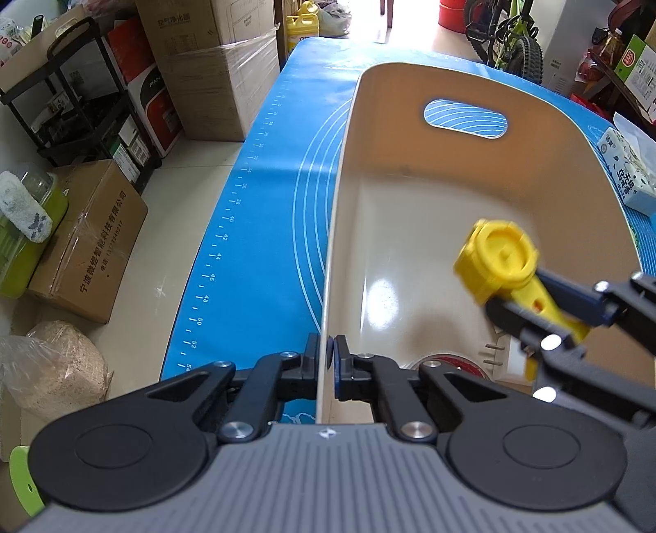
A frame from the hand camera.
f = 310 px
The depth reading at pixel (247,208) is 27.6 cm.
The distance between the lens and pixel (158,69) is 67.6 cm.
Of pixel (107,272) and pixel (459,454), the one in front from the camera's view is pixel (459,454).
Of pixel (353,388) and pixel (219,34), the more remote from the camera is pixel (219,34).
